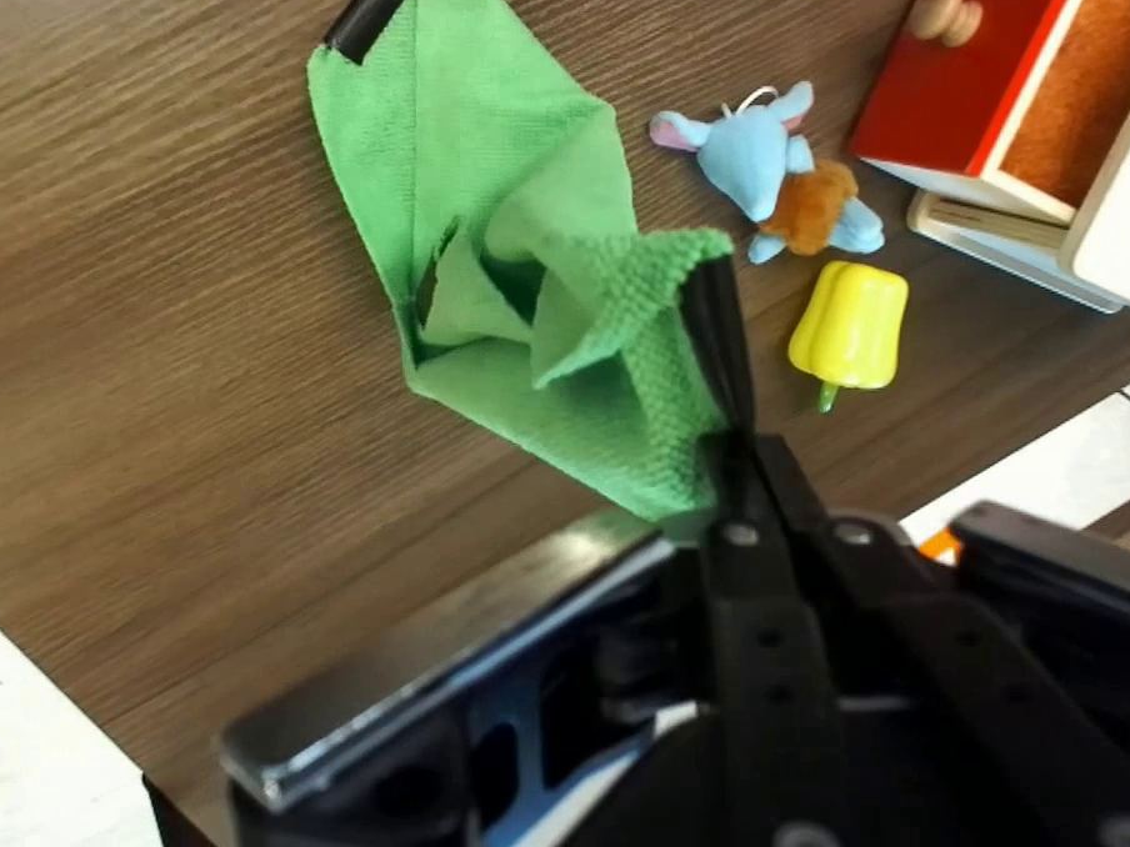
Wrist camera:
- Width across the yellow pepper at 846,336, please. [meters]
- The yellow pepper at 846,336: about 0.046 m.
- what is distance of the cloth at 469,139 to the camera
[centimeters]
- I'd say 35.3 cm.
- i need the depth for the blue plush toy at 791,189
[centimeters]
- The depth is 39.1 cm.
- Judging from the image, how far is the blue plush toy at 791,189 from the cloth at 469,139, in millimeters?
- Approximately 137 mm.
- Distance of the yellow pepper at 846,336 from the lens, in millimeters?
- About 417 mm from the camera.
